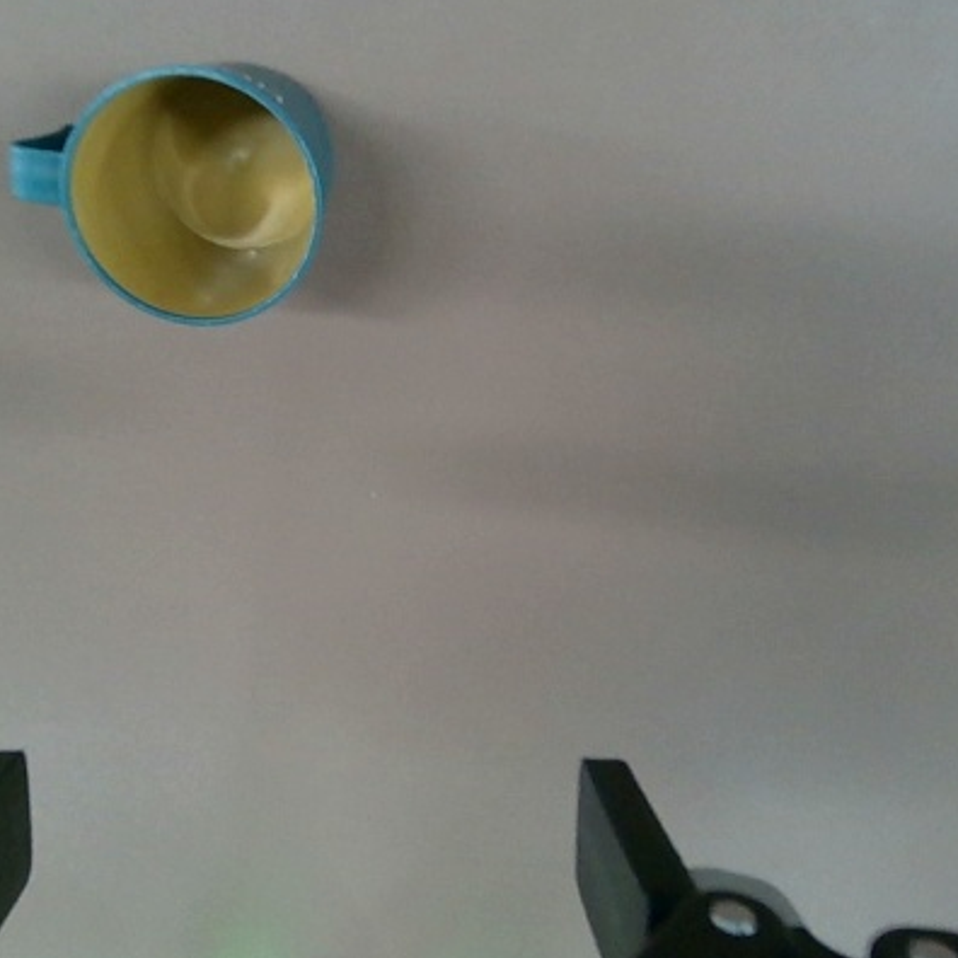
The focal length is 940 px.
Operator question: how far should I jog the arm left/right and up/down to center on the cup @ <194, 194>? Report lengths in m.
Answer:
left by 0.061 m and up by 0.133 m
I'd like the distance from the camera to the cup @ <194, 194>. Report lengths in m.
Answer:
0.390 m
